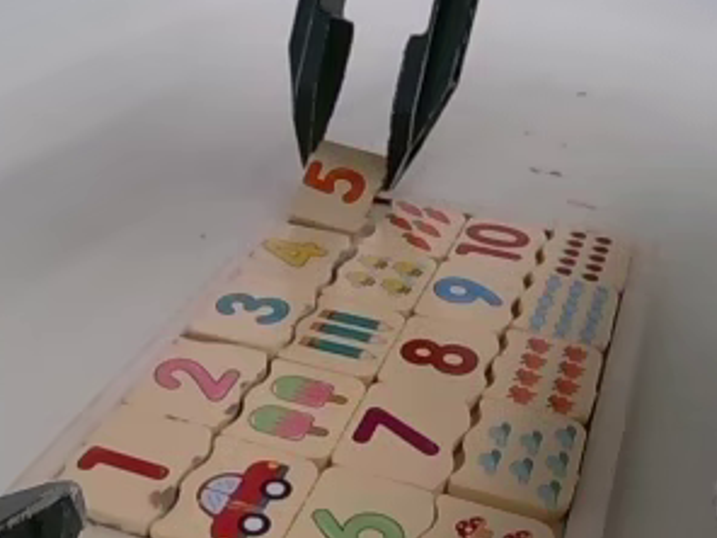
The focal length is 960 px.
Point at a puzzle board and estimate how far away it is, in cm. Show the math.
Location: (359, 449)
Endpoints: (160, 338), (612, 485)
Size in pixels = √((612 - 160)² + (485 - 338)²) = 475 px
Real size ≈ 12.4 cm
Depth = focal length · real size / size in pixels = 960 · 12.4 / 475 = 25.1 cm
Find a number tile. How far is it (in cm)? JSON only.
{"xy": [359, 522], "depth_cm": 20.9}
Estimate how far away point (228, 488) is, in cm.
21.6
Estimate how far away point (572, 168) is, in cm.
38.0
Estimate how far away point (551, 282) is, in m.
0.296
